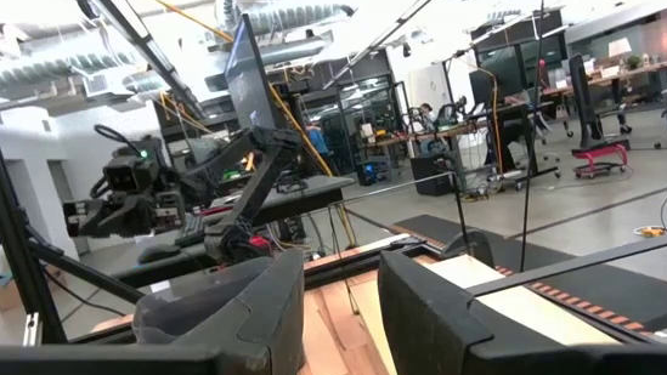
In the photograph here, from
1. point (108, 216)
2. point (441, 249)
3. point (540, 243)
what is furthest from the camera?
point (540, 243)

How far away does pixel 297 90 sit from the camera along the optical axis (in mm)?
1561

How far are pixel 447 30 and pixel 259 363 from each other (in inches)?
215.08

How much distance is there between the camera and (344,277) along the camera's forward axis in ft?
2.583

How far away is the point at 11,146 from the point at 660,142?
7086 mm

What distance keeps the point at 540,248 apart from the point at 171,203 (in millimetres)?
2777

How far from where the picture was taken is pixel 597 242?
2.685m

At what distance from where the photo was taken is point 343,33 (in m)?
4.982

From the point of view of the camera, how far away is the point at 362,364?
48.8cm

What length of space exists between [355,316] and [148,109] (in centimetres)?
488.3

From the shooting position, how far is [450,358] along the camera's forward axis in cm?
6.6

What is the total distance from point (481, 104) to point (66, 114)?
476.1 cm

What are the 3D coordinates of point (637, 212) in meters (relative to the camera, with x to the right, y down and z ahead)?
(2.235, 0.190, 3.023)

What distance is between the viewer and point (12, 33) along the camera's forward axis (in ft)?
11.396

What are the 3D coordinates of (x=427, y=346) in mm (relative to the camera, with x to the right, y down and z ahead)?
(18, 30, 75)

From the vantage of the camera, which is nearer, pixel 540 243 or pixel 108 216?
pixel 108 216

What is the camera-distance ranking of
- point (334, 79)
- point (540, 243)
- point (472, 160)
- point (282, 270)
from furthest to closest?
point (334, 79), point (472, 160), point (540, 243), point (282, 270)

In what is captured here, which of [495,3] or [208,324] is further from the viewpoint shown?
[495,3]

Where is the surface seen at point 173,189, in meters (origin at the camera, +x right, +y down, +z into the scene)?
(-0.274, 0.004, 0.656)

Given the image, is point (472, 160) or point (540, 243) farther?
point (472, 160)

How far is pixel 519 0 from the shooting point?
15.746ft

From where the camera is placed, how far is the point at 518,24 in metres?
4.889

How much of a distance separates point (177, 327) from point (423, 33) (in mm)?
5139
